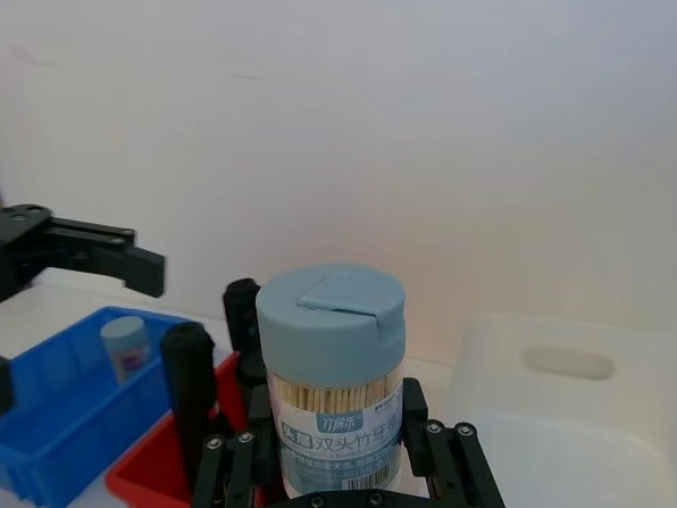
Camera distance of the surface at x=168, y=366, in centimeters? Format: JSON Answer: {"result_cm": 34.7}
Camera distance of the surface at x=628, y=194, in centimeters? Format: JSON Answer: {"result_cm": 42.2}
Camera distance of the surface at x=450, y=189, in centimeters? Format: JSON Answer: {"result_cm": 48.5}
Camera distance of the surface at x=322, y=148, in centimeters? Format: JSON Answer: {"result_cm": 52.7}
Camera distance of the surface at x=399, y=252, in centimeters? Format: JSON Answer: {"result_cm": 53.5}
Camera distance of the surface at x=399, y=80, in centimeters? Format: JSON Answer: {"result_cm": 46.6}
